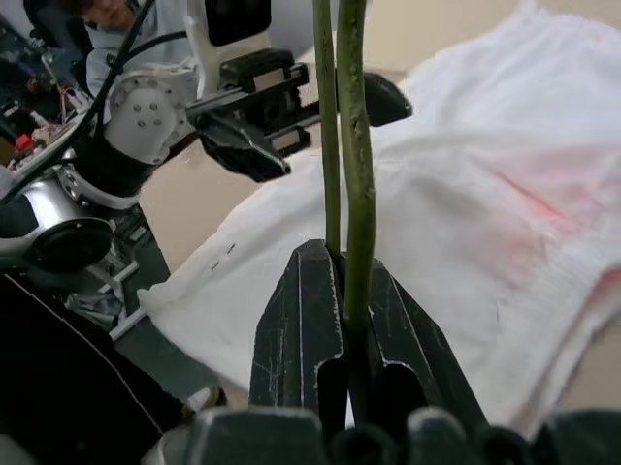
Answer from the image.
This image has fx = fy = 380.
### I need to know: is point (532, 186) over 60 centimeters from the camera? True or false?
false

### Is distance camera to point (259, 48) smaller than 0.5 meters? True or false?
true

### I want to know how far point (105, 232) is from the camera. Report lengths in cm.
33.4 centimeters

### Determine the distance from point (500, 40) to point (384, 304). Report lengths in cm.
46.6 centimeters

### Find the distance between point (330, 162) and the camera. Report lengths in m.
0.085 meters

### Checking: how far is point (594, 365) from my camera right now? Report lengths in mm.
196 millimeters

